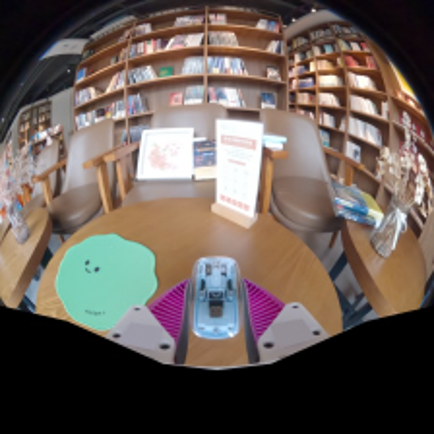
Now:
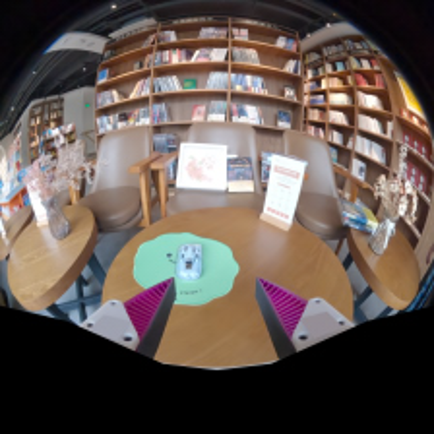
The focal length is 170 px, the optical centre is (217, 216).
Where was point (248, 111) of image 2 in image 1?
[228, 94]
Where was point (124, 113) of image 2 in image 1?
[102, 108]
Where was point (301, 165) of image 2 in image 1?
[258, 130]
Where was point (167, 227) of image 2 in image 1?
[98, 228]
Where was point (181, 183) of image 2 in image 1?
[142, 174]
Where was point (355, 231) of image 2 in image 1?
[352, 224]
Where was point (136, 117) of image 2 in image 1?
[113, 111]
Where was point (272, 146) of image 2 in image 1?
hidden
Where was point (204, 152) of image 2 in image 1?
[168, 137]
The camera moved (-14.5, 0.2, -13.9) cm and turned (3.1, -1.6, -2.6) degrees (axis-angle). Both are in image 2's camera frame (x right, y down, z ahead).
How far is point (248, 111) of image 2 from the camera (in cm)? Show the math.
Match in image 1: (228, 94)
Lens distortion: too large to triangulate
Estimated depth ≈ 160.8 cm
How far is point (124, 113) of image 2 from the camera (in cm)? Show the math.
Match in image 1: (102, 108)
Lens distortion: too large to triangulate
Estimated depth ≈ 164.4 cm
